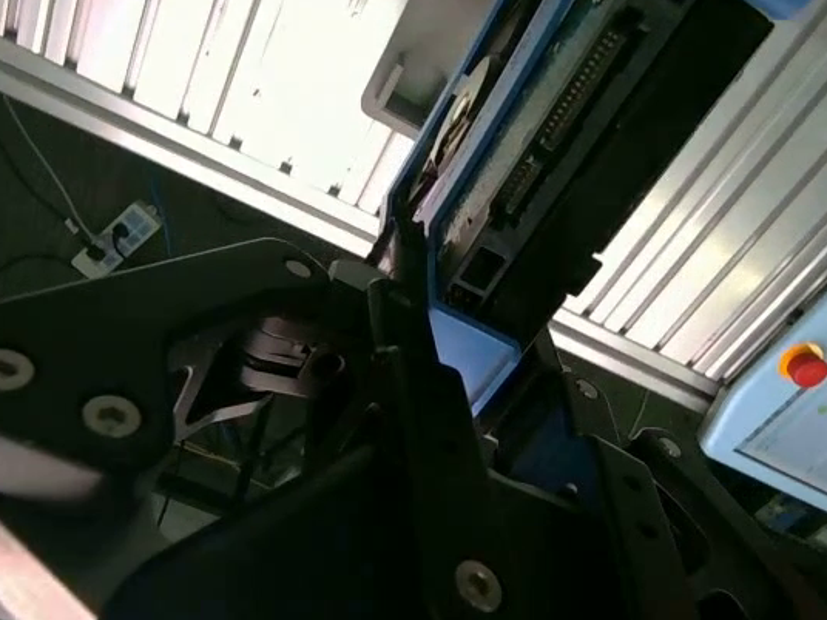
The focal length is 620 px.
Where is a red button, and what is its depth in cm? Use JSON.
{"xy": [809, 367], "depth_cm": 50.1}
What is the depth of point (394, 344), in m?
0.098
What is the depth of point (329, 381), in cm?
11.1
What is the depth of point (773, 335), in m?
0.543
